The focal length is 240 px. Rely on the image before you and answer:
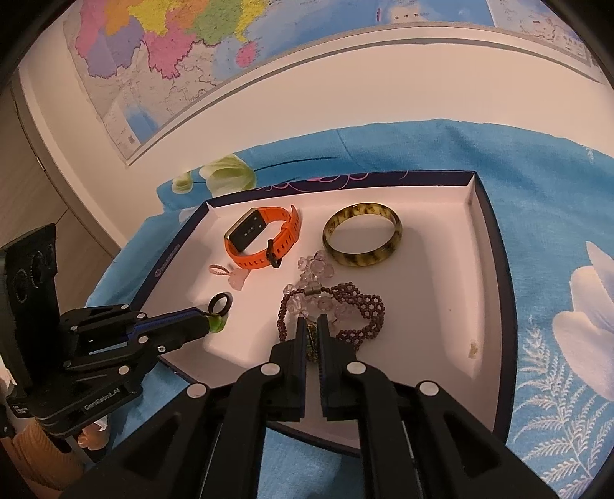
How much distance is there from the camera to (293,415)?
6.6cm

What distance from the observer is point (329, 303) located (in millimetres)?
137

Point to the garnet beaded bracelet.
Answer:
(357, 315)

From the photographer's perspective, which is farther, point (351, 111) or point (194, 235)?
point (194, 235)

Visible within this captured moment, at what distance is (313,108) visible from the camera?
234 millimetres

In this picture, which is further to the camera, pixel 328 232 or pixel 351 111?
pixel 351 111

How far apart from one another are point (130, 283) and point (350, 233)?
0.32 m

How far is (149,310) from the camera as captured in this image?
203 mm

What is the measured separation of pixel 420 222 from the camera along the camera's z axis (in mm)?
165

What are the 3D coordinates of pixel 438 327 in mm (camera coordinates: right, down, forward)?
(73, 35, 115)

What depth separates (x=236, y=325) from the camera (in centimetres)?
16.7

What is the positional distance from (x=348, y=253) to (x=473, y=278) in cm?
9.1

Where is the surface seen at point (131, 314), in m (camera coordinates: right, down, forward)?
(-0.135, 0.038, 0.141)

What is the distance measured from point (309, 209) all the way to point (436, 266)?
5.07 inches

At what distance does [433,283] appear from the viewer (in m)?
0.13

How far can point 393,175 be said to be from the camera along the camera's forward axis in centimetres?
17.1

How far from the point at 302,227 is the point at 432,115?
0.18 meters

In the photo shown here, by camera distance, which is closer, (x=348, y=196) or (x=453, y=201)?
(x=453, y=201)
